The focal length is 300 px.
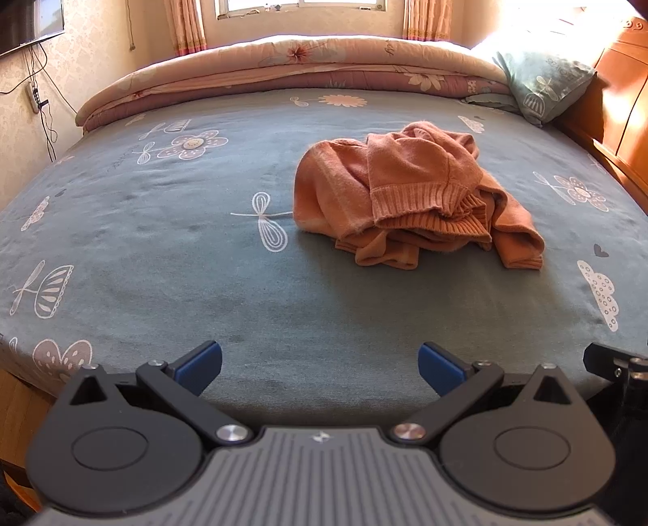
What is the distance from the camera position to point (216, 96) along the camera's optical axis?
0.946 metres

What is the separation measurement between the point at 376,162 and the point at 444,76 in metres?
0.938

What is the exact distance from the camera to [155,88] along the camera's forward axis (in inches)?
35.15

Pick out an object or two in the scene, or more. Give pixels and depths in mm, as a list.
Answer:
- orange sweater (412,198): 304 mm

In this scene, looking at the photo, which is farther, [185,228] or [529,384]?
[185,228]

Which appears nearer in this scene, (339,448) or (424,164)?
(339,448)

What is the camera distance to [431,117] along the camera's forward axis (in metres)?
0.735

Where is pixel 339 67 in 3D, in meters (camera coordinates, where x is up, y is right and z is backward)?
(0.734, 0.068, -0.900)

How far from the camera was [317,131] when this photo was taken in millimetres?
630

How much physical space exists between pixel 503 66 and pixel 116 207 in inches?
55.55

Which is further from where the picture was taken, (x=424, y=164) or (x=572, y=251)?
(x=572, y=251)

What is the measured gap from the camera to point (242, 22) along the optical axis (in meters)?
1.814

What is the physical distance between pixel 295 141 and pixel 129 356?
1.679 feet

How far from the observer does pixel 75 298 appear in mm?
320

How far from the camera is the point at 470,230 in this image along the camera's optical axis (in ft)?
0.960

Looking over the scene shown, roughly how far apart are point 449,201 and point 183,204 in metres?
0.390

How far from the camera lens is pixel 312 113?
2.378 feet

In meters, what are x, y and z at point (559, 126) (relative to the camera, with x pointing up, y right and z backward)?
(0.578, 0.943, -0.803)
